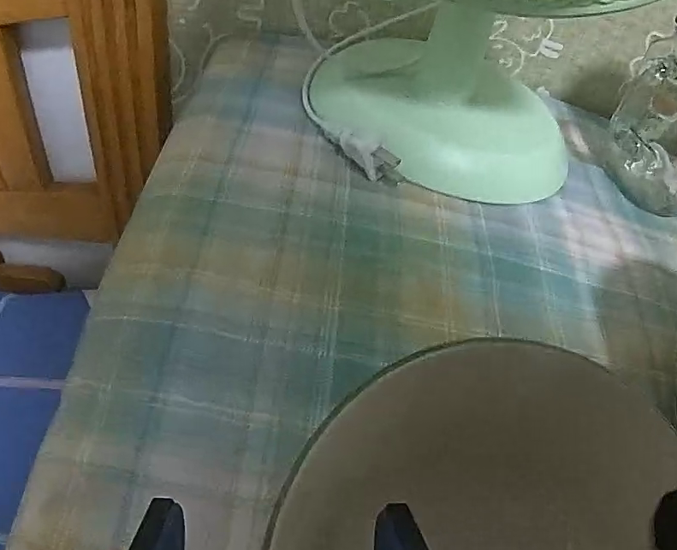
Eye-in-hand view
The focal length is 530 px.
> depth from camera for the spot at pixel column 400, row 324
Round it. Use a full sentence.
The camera sees the spot at pixel column 400, row 324 at a depth of 9 inches.
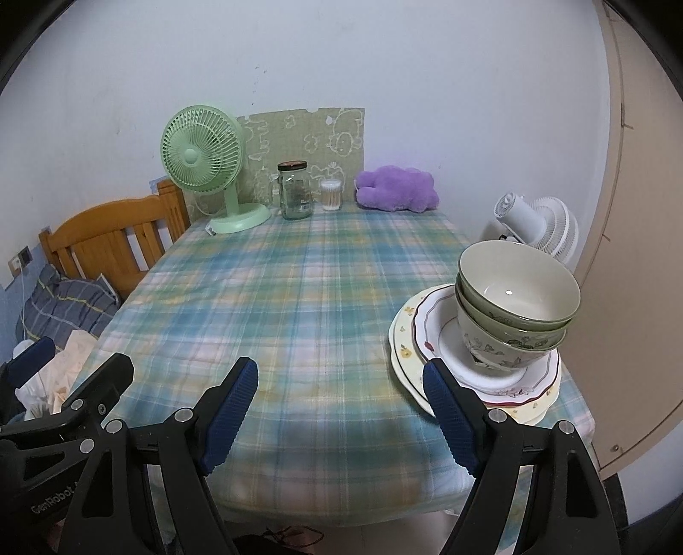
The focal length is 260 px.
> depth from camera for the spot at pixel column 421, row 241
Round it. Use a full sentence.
The camera sees the spot at pixel column 421, row 241 at a depth of 21 inches.
